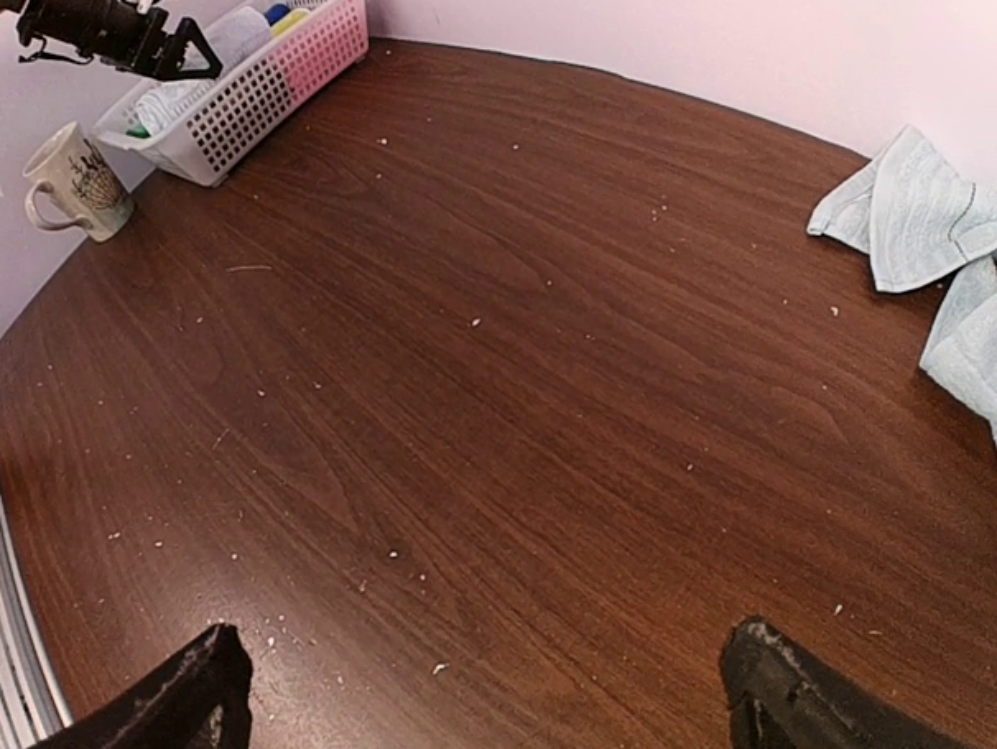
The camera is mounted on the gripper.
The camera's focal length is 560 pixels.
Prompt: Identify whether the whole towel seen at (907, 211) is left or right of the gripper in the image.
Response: Right.

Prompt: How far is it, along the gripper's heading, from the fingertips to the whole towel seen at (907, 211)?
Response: 229 millimetres.

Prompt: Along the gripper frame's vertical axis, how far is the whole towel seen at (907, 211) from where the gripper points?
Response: Up by 66 millimetres.

